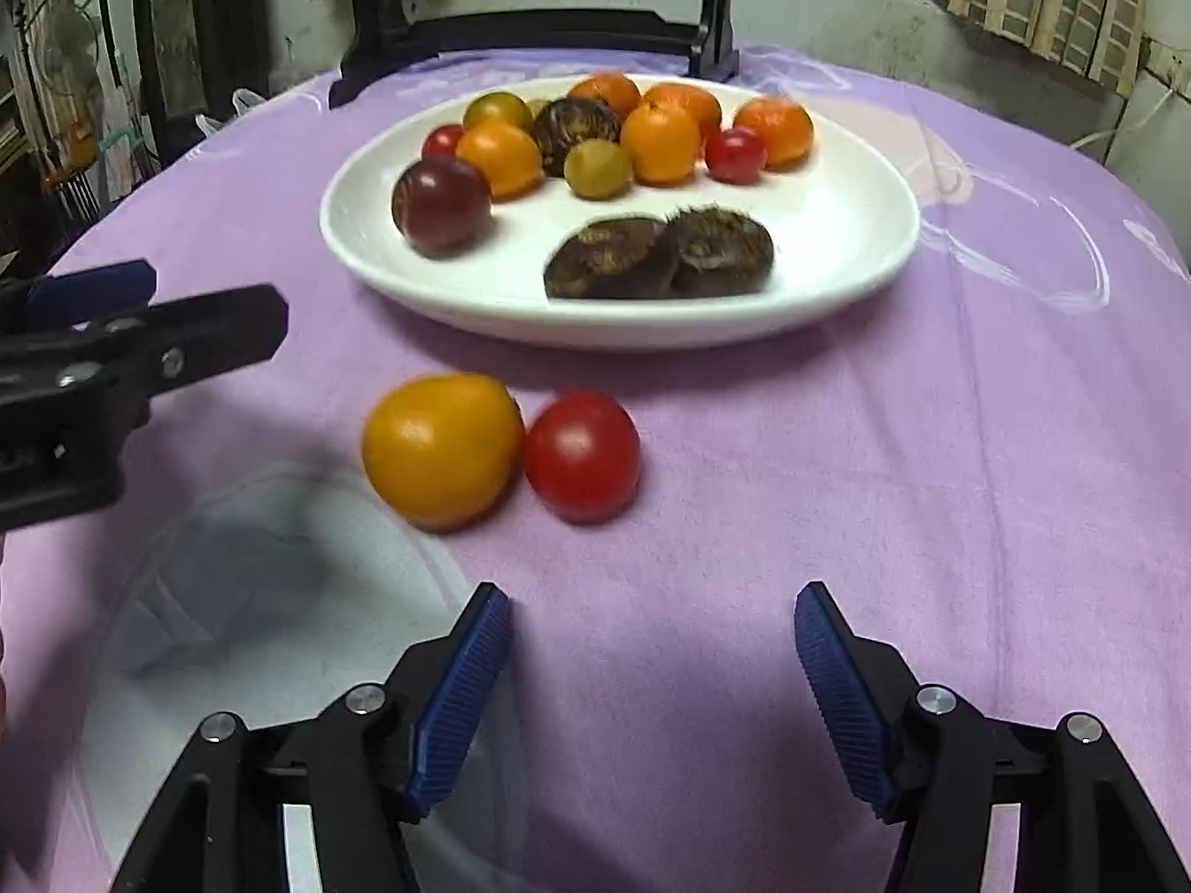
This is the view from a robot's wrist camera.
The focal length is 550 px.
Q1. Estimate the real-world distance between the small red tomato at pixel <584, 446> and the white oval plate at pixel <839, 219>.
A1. The small red tomato at pixel <584, 446> and the white oval plate at pixel <839, 219> sit about 7 inches from each other.

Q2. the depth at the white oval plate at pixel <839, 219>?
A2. The estimated depth of the white oval plate at pixel <839, 219> from the camera is 9 inches.

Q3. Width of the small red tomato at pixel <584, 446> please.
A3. In reality, the small red tomato at pixel <584, 446> is 1 inch wide.

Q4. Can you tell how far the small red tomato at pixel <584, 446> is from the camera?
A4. From the viewpoint of this photo, the small red tomato at pixel <584, 446> is 5 inches away.

